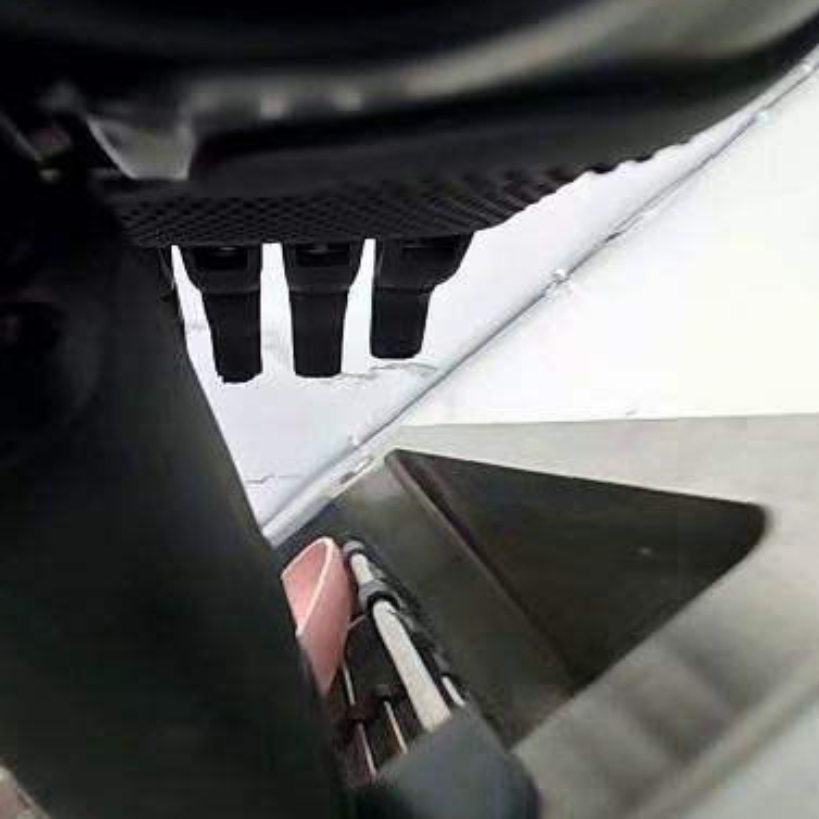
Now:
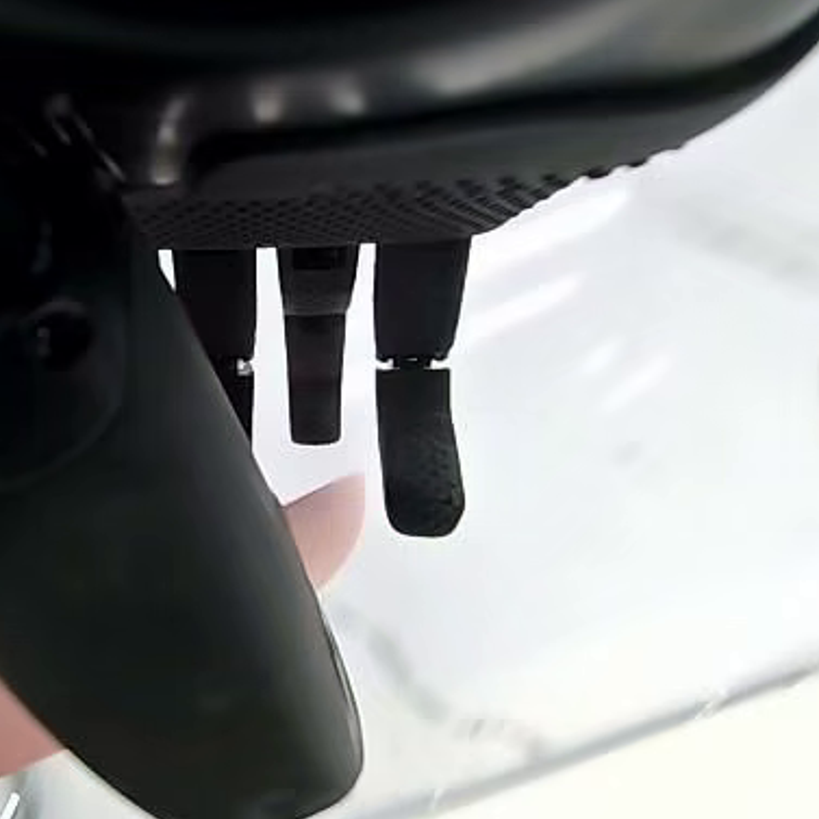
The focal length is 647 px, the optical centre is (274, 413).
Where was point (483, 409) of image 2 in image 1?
hidden
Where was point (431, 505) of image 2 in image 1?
moved
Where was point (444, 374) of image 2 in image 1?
moved
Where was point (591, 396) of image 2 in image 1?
hidden
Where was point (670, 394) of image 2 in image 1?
hidden
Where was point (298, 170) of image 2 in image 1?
on the gripper
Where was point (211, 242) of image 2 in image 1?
on the gripper
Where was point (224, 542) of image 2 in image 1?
on the gripper
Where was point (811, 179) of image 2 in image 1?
out of view
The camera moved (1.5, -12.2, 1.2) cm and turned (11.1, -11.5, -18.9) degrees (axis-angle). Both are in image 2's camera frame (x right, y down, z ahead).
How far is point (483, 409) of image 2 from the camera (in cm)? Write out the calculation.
Same point in image 1: hidden, so can't triangulate
Depth ≈ 55.3 cm
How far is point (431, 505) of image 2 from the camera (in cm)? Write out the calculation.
Same point in image 1: it moved, so can't triangulate
Depth ≈ 13.6 cm
